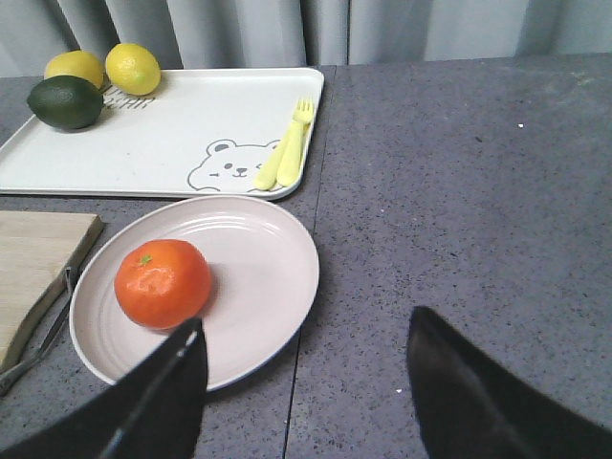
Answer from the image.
which farther the point at (390, 370) vs the point at (108, 148): the point at (108, 148)
3D dist the point at (567, 110) to the point at (41, 435): 23.6 in
distance from camera to the point at (358, 211): 17.9 in
